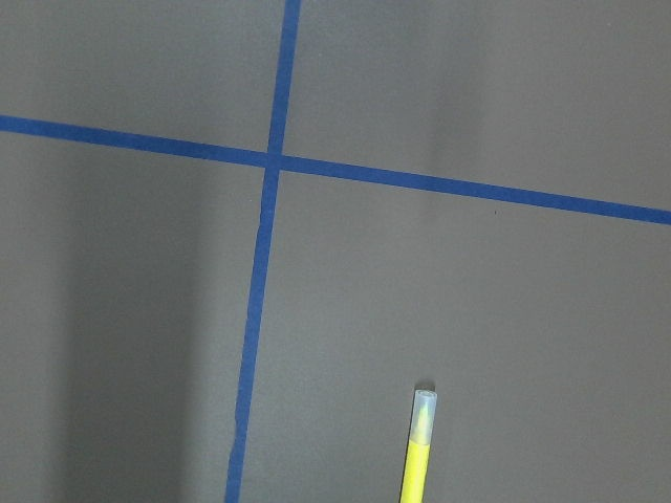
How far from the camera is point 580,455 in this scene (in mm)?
370

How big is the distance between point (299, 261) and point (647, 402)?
0.290 meters

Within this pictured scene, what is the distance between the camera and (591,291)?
14.16 inches

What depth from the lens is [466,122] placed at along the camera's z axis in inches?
13.39

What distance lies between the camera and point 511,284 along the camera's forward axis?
353 millimetres

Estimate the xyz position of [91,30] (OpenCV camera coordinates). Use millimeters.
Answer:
(-159, -142, 313)

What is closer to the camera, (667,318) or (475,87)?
(475,87)

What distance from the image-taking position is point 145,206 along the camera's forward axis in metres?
0.326

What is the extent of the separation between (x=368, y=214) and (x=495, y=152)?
0.101 metres

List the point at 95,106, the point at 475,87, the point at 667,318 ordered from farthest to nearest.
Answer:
1. the point at 667,318
2. the point at 475,87
3. the point at 95,106

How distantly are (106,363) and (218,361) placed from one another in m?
0.076

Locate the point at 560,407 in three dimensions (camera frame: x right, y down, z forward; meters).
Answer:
(0.170, 0.119, 0.365)

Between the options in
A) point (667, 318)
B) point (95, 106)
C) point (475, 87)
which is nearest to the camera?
point (95, 106)

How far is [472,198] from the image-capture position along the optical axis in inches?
13.61

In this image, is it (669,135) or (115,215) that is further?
(669,135)

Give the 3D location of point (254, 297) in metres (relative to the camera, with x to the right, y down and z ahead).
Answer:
(-0.057, 0.033, 0.338)

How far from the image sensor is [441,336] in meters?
0.352

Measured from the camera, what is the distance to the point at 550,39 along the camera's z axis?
34.1cm

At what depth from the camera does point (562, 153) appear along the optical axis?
0.348 m

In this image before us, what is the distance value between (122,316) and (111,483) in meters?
0.120

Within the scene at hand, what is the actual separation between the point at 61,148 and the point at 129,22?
0.094 metres

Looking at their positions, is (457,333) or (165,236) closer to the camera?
(165,236)

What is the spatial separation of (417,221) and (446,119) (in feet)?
0.242
